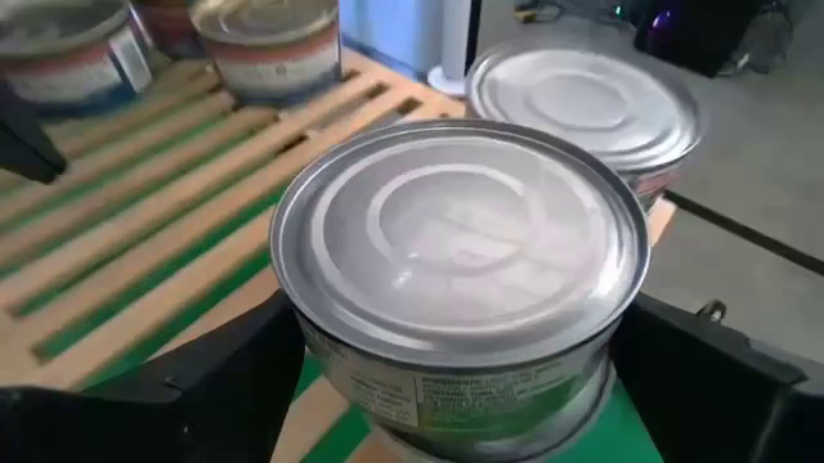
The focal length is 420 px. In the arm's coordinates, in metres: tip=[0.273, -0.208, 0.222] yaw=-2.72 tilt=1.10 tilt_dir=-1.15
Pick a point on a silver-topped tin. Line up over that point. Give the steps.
Silver-topped tin: pixel (458, 263)
Spot straight below the gripper: (457, 304)
Error right in the picture ≈ -0.002 m
Error up in the picture ≈ -0.007 m, after correcting for the viewing angle (in raw pixels, the point is above the landing spot)
Picture right, in the arm's axes = (cos(yaw), sin(yaw)) = (cos(-2.72), sin(-2.72)) = (-0.912, -0.409)
Picture up, in the arm's axes = (-sin(yaw), cos(yaw)) = (0.409, -0.912)
Move = error right · picture right + error up · picture up = -0.002 · (-0.912, -0.409) + (-0.007) · (0.409, -0.912) = (-0.001, 0.007) m
New position = tip + move = (0.273, -0.208) + (-0.001, 0.007) = (0.272, -0.201) m
Distance to move = √((-0.001)² + 0.007²) = 0.007 m
Lined up to begin with (within 0.02 m)? 0.007 < 0.02, so yes
